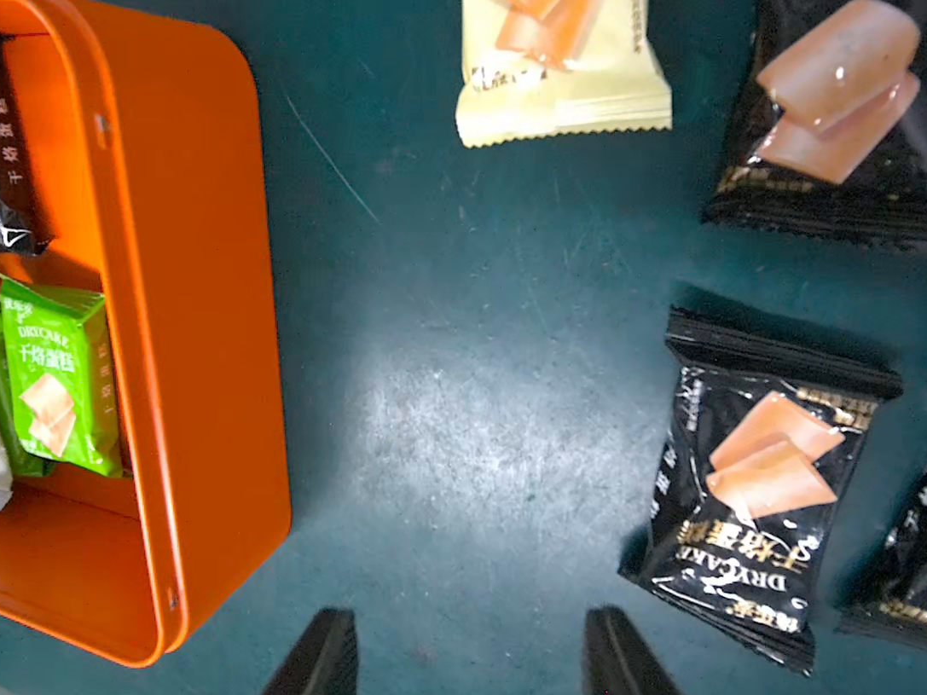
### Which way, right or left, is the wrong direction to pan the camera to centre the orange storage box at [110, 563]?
right

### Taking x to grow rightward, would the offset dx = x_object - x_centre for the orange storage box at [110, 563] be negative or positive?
negative

